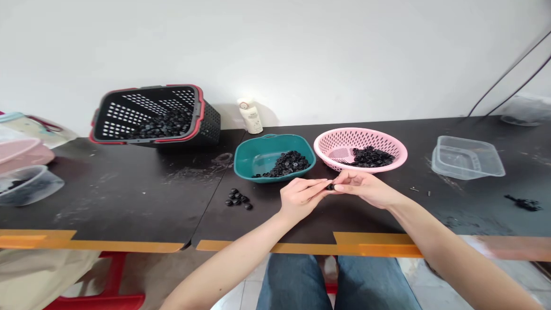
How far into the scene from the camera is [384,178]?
1.291ft

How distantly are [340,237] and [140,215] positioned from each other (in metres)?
0.49

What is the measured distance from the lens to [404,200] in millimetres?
240

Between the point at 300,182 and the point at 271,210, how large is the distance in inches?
6.34

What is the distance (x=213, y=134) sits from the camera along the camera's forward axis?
585 millimetres

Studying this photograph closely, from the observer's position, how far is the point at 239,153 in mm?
451

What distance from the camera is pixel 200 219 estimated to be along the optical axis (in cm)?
37.2

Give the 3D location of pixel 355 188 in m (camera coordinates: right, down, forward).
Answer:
(0.143, 0.079, 0.257)

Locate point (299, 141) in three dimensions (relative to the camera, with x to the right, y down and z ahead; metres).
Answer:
(0.077, -0.054, 0.467)

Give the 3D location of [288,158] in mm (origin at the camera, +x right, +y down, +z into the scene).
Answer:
(42, 15, 479)

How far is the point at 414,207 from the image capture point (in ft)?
0.76

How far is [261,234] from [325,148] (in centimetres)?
37.8

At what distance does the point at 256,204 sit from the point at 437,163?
0.51 m

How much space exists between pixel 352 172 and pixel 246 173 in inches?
10.89

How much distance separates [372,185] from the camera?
0.26m

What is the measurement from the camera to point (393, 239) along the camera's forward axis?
0.906 ft

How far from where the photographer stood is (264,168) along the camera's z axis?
1.569ft
